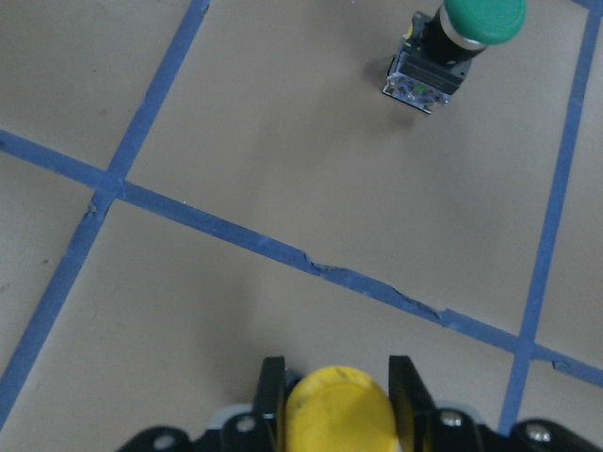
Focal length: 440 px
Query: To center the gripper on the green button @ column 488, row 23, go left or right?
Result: right
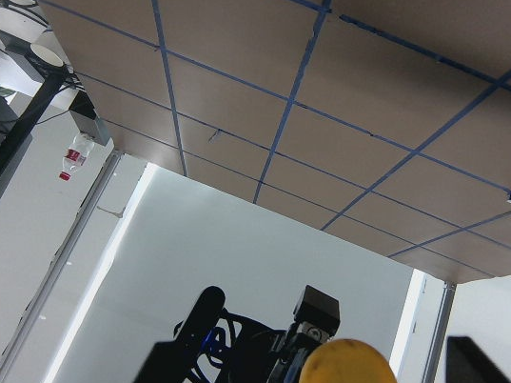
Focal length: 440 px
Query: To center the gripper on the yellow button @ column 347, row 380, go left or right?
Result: right
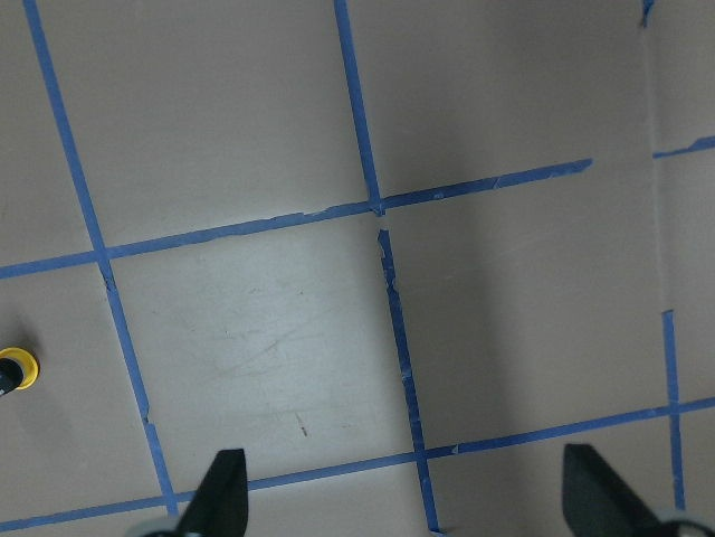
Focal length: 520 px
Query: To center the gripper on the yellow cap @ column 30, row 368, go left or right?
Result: left
